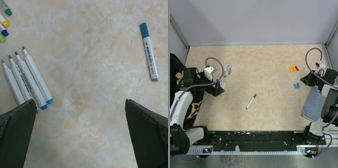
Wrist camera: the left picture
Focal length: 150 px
Q: Quick one: is the lone pen @ [150, 57] leftward of the tool tip? Reply YES or NO.
A: NO
Q: What's the approach-axis offset to the lone pen @ [150, 57] from the fingertips?
A: About 155 millimeters
